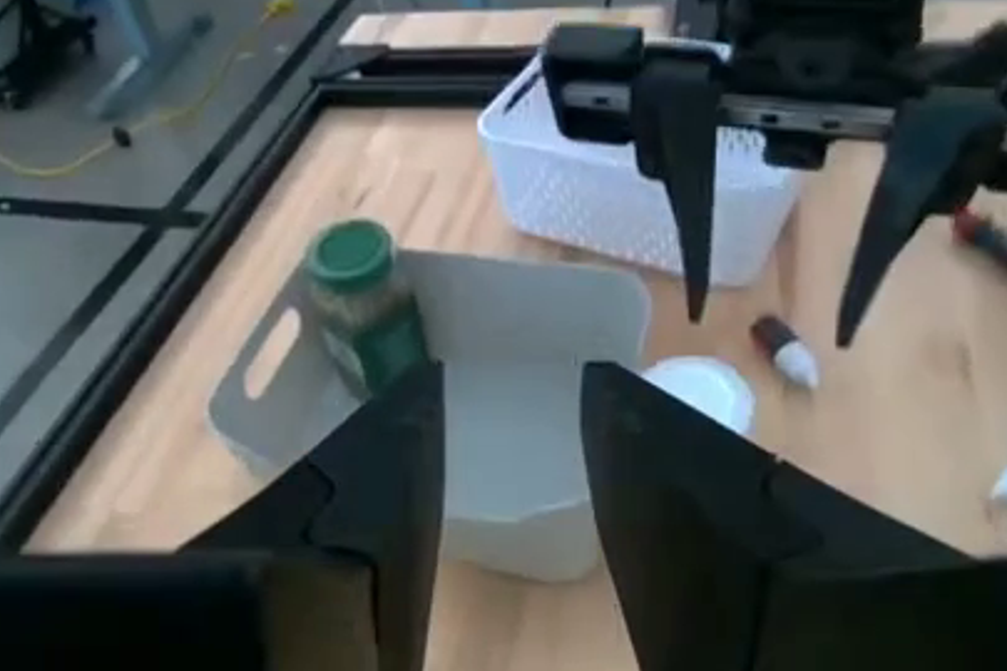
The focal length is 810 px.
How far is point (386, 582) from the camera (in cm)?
6.4
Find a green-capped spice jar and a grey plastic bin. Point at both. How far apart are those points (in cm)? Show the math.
Green-capped spice jar: pixel (369, 316), depth: about 41.3 cm
Grey plastic bin: pixel (523, 319), depth: about 44.5 cm
Gap across the image: about 8.2 cm
Depth gap = 44.5 - 41.3 = 3.2 cm
Distance = sqrt(gap across the image^2 + depth gap^2) = sqrt(8.2^2 + 3.2^2) = 8.8 cm
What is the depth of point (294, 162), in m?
0.68
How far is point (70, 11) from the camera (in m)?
3.01
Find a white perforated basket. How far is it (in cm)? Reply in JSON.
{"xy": [578, 197], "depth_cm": 50.3}
